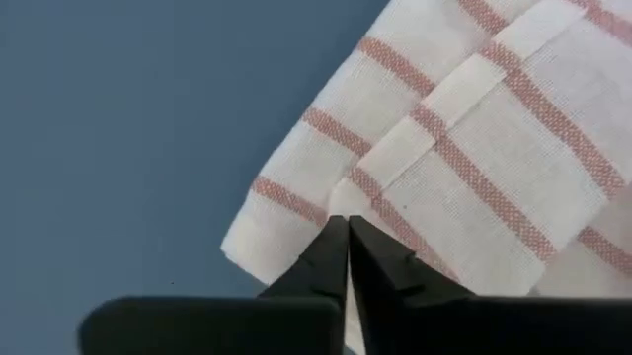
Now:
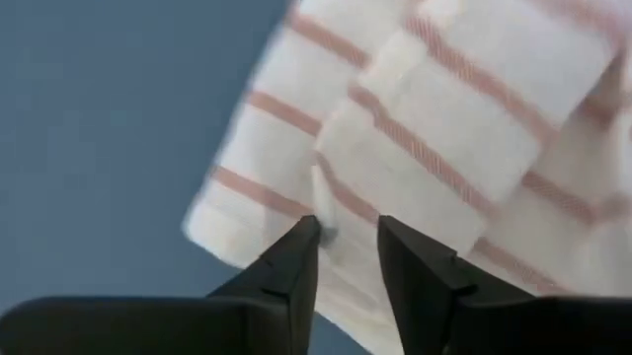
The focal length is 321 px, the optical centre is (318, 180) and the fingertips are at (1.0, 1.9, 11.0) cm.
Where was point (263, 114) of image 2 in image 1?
[315, 132]
